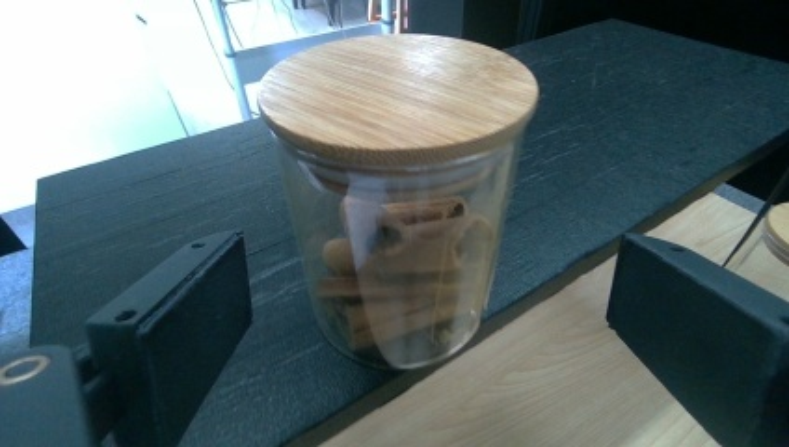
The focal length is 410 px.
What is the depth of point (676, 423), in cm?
32.4
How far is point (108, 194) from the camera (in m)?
0.21
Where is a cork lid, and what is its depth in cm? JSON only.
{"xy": [389, 99], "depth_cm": 9.0}
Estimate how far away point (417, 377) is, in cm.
13.9
